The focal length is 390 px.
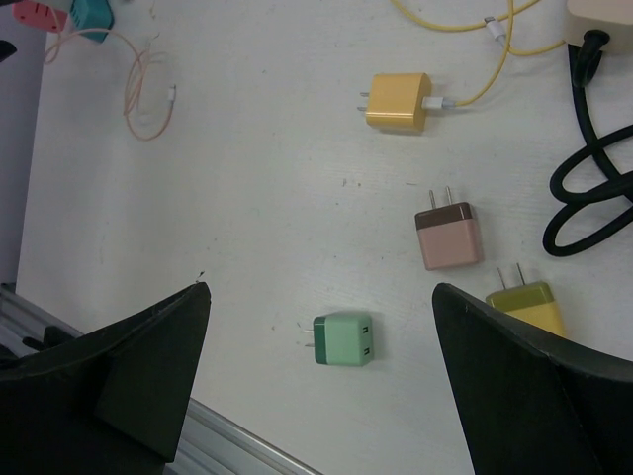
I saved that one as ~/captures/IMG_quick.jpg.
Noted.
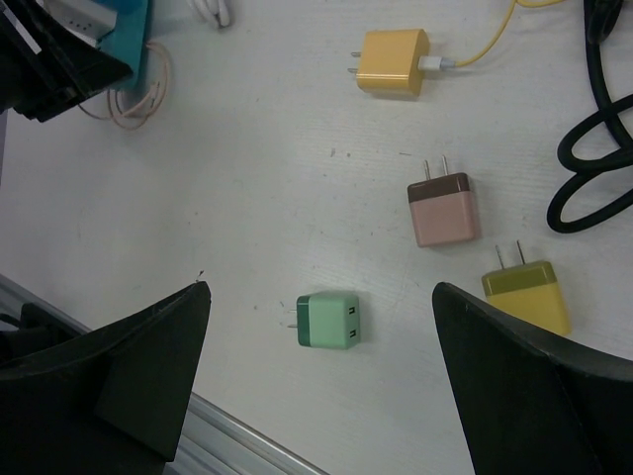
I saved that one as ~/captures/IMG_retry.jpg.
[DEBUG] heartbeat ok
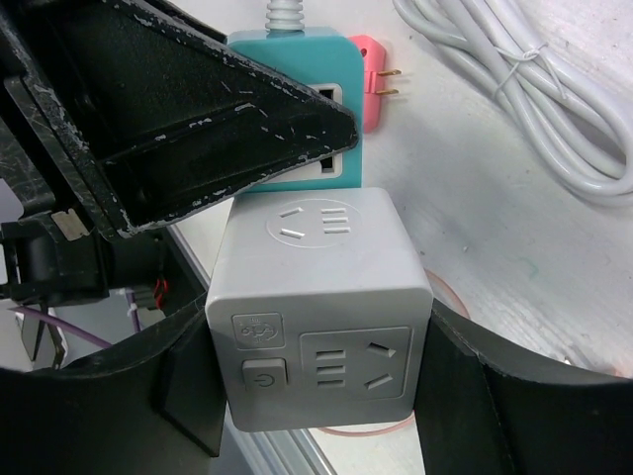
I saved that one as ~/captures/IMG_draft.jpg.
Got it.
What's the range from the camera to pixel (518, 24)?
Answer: roughly 20.2 cm
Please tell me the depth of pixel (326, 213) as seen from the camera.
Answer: roughly 12.8 cm
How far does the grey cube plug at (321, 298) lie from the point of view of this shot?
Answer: roughly 9.8 cm
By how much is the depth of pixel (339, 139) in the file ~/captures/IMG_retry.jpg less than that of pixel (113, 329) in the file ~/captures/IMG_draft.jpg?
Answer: 23.0 cm
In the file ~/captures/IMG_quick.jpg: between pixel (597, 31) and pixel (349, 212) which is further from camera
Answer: pixel (349, 212)
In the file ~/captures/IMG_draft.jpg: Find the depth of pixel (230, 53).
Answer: roughly 11.0 cm
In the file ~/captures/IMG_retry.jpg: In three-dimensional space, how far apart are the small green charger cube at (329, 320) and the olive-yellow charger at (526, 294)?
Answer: roughly 13.8 cm
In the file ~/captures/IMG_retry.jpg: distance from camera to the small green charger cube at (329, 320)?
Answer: roughly 29.8 cm
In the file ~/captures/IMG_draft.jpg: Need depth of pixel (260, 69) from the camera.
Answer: roughly 11.4 cm
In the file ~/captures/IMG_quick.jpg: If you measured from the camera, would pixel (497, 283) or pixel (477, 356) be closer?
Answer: pixel (477, 356)
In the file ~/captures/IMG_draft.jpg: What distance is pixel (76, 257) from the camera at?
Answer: roughly 34.9 cm
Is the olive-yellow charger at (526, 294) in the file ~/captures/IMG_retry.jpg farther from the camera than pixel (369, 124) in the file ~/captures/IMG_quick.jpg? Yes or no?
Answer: no
